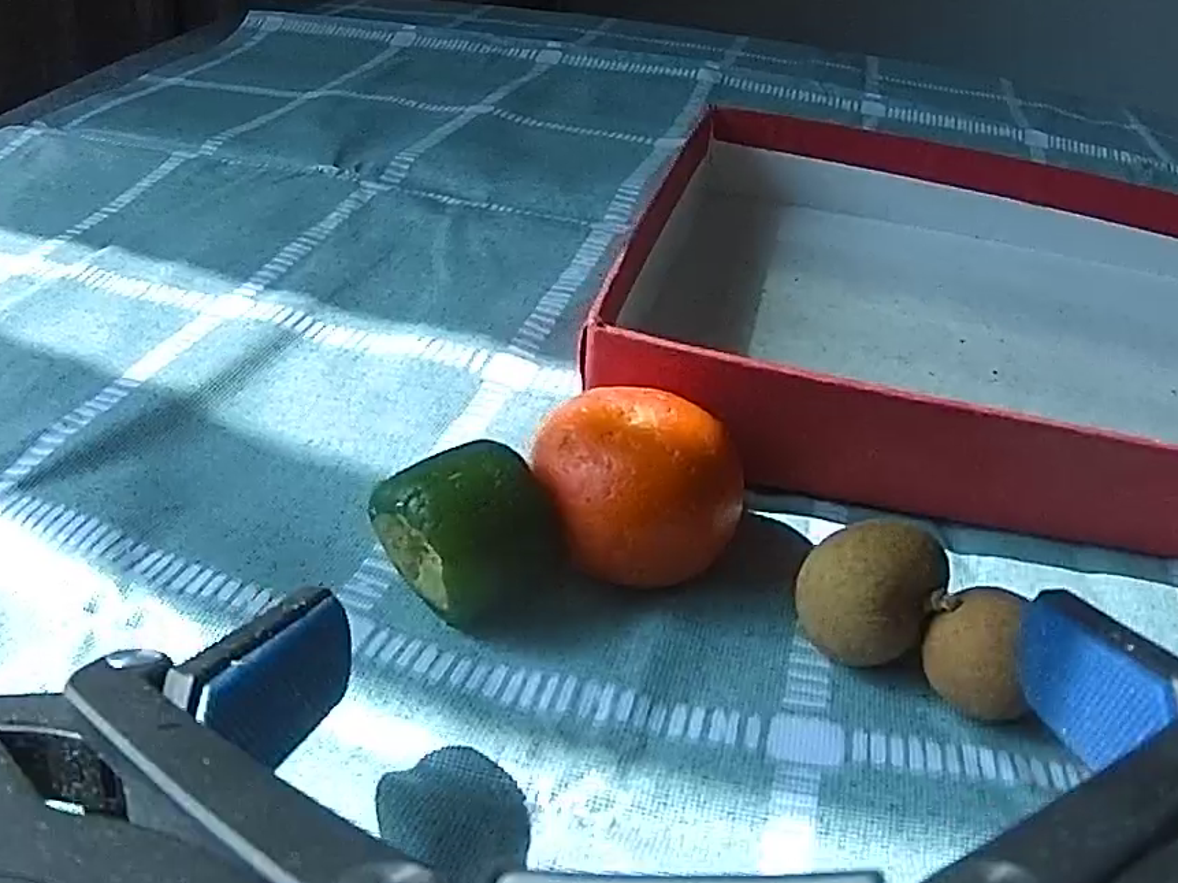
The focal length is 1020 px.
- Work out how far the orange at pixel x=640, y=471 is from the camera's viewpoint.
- From the lens, the orange at pixel x=640, y=471 is about 194 mm away.
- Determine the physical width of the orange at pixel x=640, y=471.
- The span of the orange at pixel x=640, y=471 from edge to edge is 38 mm.
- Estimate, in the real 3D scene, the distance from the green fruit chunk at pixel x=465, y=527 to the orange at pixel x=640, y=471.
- The 3D distance between the green fruit chunk at pixel x=465, y=527 and the orange at pixel x=640, y=471 comes to 35 mm.
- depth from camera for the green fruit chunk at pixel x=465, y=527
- The depth of the green fruit chunk at pixel x=465, y=527 is 182 mm.
